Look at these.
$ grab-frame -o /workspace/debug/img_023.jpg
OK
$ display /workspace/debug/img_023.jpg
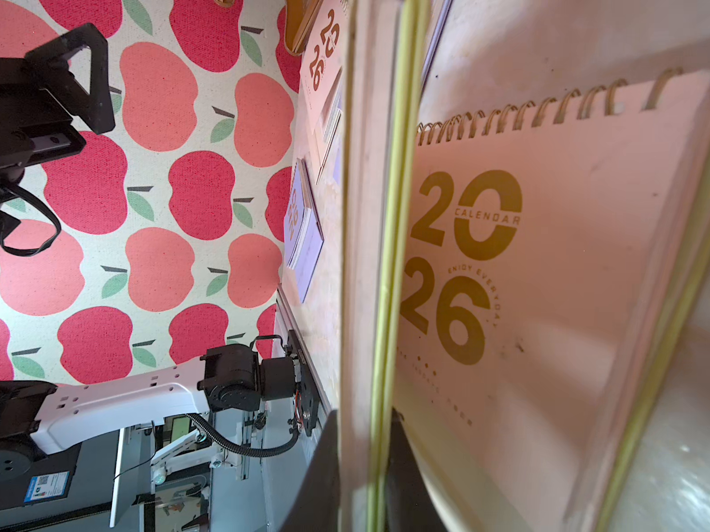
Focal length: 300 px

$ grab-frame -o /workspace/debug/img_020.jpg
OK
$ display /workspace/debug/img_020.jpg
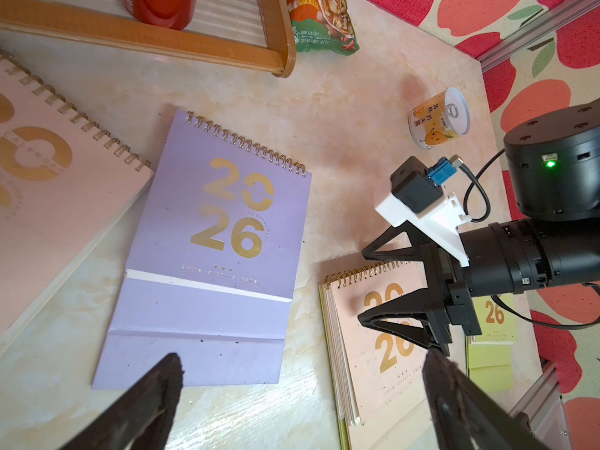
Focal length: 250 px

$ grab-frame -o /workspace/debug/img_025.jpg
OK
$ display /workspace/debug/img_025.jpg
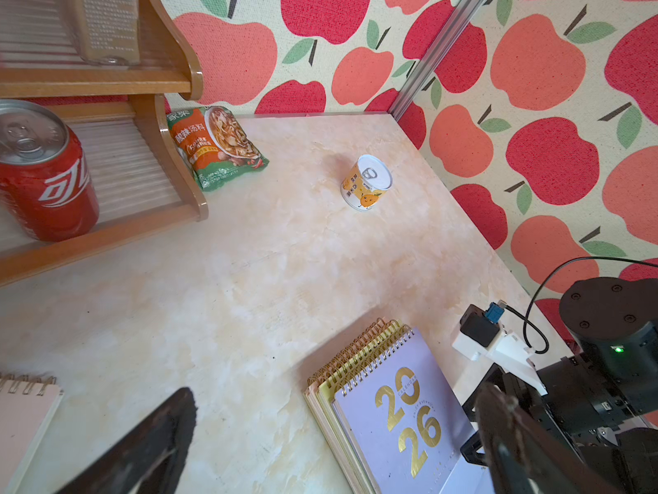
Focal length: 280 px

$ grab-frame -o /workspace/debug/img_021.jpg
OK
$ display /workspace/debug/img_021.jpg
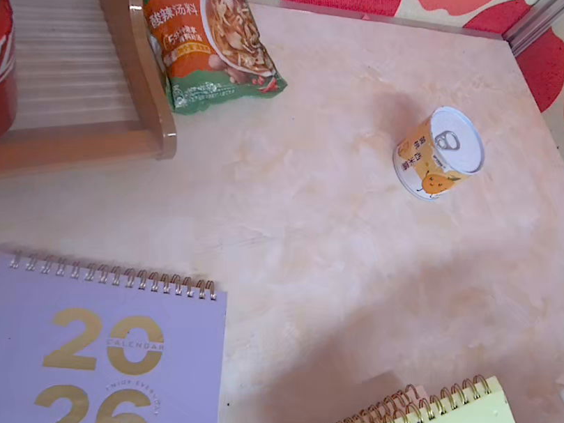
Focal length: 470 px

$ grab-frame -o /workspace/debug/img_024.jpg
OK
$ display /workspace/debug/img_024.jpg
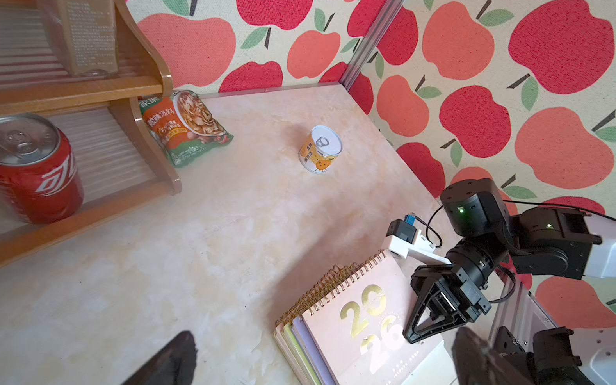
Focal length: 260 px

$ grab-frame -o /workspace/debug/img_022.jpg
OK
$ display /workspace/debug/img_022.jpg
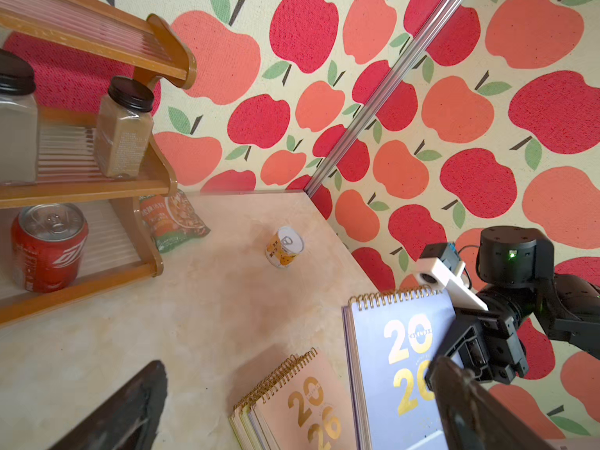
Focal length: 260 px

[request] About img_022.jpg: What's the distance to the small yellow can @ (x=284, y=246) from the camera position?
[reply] 59.1 cm.
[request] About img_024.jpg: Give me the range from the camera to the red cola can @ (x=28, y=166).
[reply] 23.6 cm.
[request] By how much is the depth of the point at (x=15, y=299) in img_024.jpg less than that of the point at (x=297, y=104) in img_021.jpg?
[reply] 20.5 cm.
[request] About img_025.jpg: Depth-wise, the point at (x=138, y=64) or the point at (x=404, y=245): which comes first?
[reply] The point at (x=138, y=64).
